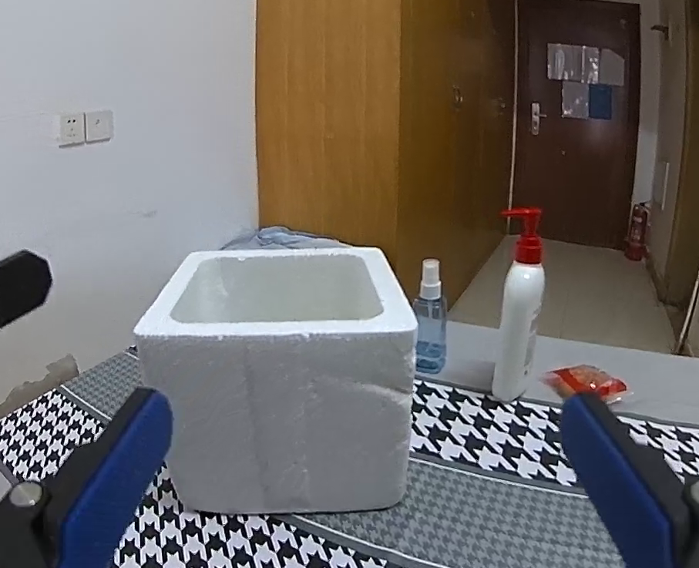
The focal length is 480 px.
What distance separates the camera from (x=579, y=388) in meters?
0.45

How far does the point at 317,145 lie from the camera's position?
163.0 centimetres

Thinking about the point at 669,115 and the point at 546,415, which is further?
the point at 669,115

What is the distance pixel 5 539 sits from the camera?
0.176ft

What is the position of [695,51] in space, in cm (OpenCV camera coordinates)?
(192.5, -126.9, 186.2)

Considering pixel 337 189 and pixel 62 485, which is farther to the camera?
pixel 337 189

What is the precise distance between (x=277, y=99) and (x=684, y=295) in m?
2.49

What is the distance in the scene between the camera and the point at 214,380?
0.28m

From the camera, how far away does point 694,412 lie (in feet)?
1.33

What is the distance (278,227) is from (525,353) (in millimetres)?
1472

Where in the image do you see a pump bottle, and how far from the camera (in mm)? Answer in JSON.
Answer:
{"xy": [518, 317], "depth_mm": 436}

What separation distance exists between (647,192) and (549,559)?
12.439ft

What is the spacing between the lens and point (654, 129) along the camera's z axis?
9.849 feet

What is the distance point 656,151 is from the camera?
3.02 metres

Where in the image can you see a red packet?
[586,382]

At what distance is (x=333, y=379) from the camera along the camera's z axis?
29.0cm

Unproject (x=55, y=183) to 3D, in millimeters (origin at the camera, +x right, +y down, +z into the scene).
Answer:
(-772, -250, 1043)

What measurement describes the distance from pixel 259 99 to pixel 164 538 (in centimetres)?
165.1

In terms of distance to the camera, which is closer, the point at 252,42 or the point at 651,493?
the point at 651,493
